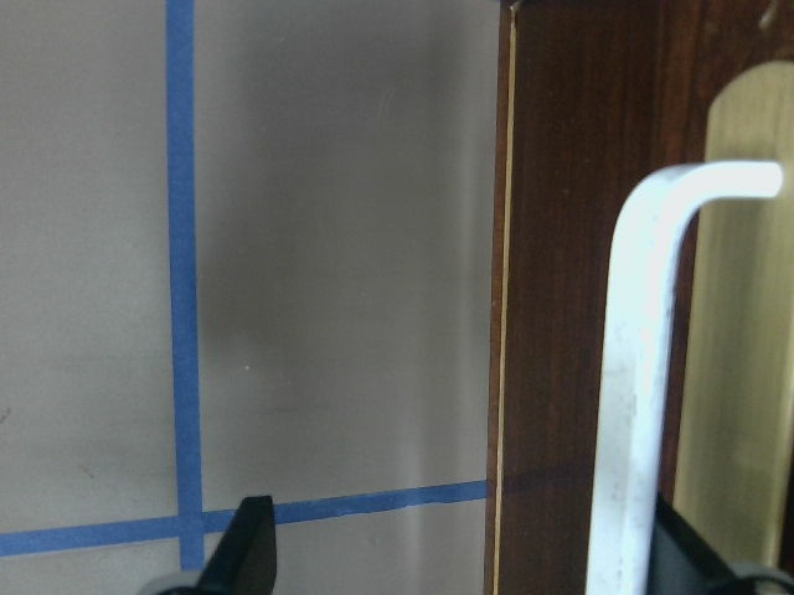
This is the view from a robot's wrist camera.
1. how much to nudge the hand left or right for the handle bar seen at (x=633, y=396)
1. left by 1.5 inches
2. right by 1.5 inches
2
